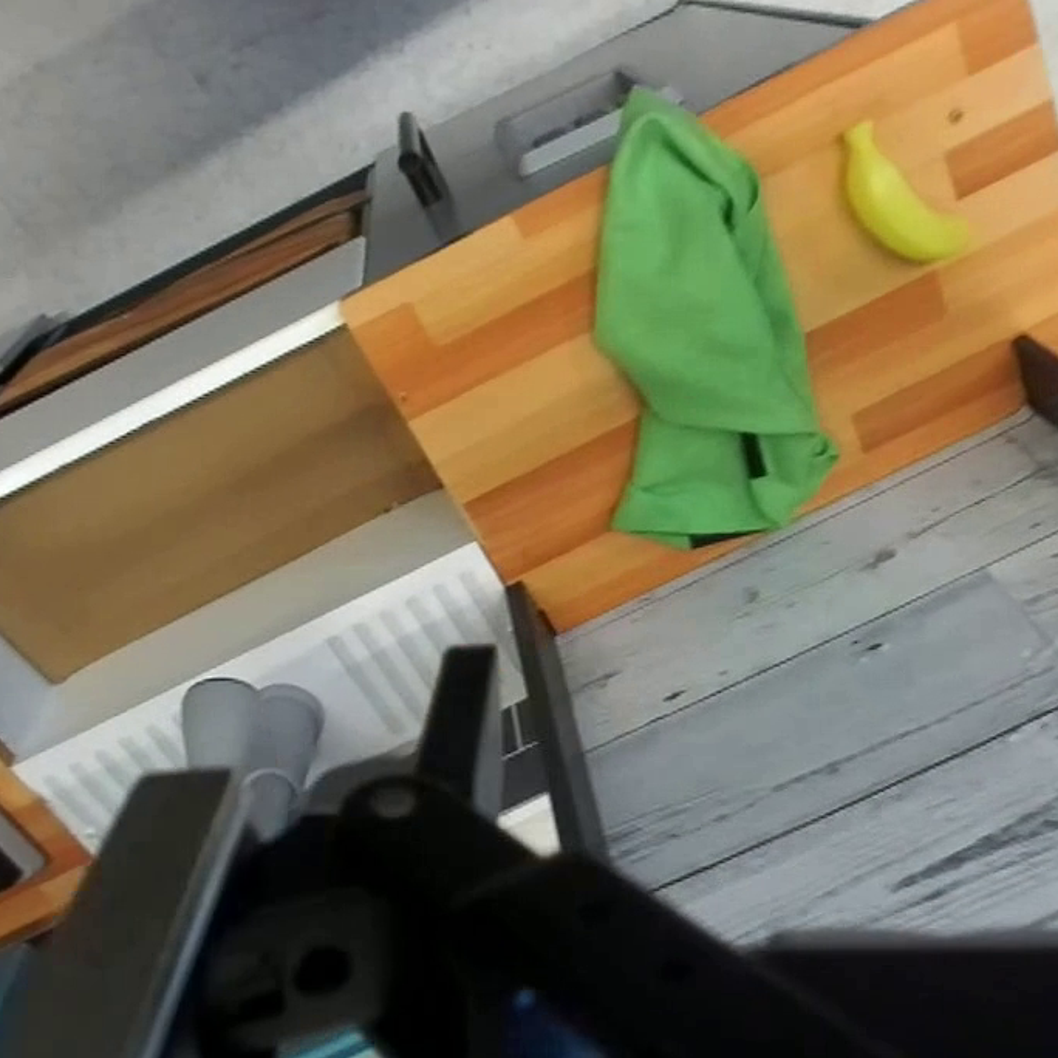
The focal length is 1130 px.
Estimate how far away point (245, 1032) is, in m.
0.100
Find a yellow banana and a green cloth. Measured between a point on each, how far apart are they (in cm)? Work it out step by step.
Yellow banana: pixel (913, 229), depth ~ 59.4 cm
Green cloth: pixel (693, 303), depth ~ 58.1 cm
Difference in the image plane ~ 12.3 cm
Depth difference = 59.4 - 58.1 = 1.3 cm
Distance = sqrt(difference in the image plane**2 + depth difference**2) = sqrt(12.3**2 + 1.3**2) = 12.4 cm
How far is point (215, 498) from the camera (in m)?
0.736
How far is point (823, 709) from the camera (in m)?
0.560
